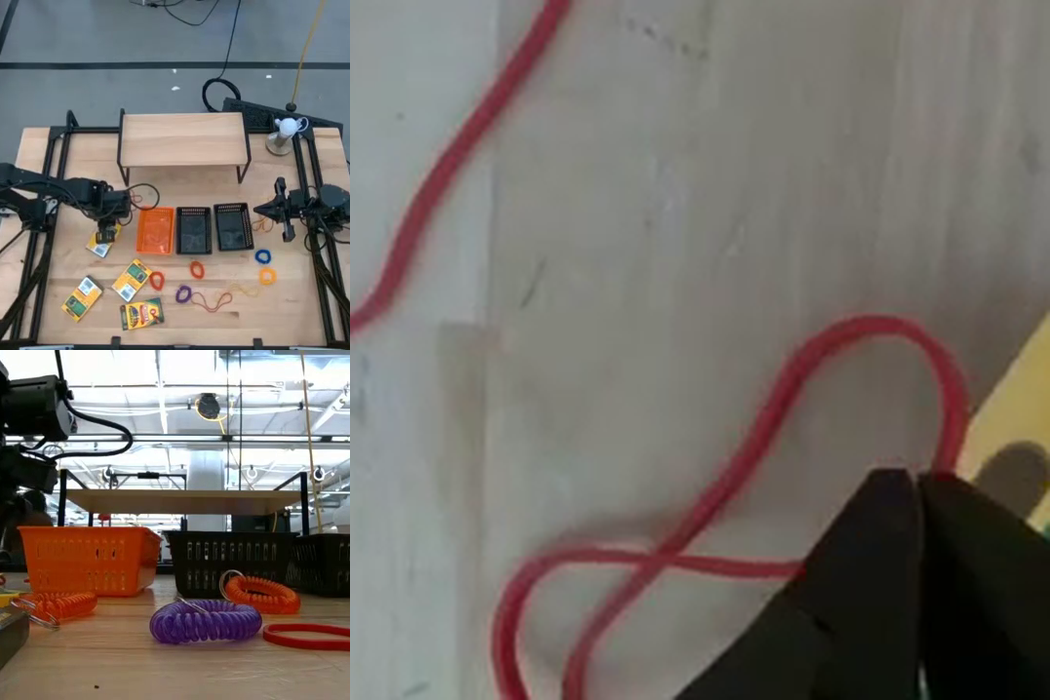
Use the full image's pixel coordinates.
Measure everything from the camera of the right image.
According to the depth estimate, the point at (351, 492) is 13.5 centimetres from the camera.
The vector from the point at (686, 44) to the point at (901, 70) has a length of 2.5 centimetres.
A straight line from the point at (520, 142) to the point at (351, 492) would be 5.0 centimetres long.
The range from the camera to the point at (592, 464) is 13.0 centimetres.
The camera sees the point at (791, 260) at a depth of 12.1 centimetres.
